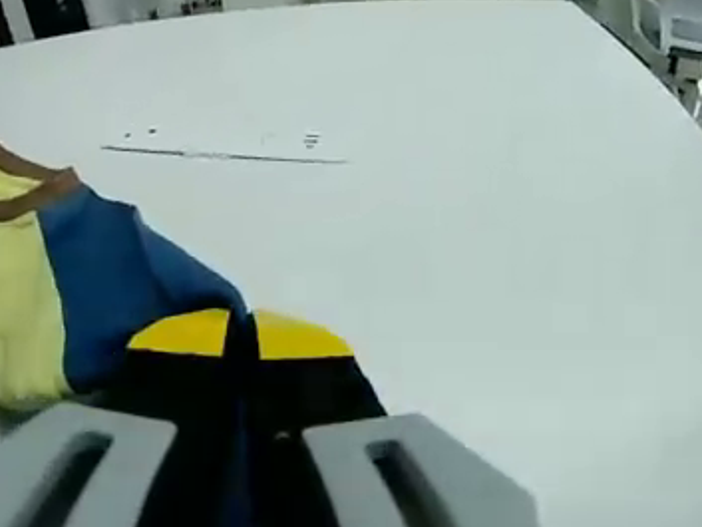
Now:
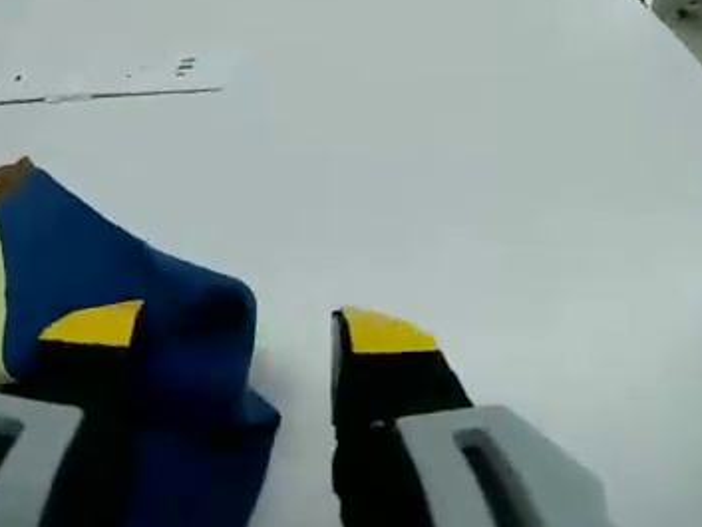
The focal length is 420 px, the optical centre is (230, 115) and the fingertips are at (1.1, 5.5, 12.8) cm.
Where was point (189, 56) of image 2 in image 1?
[309, 131]
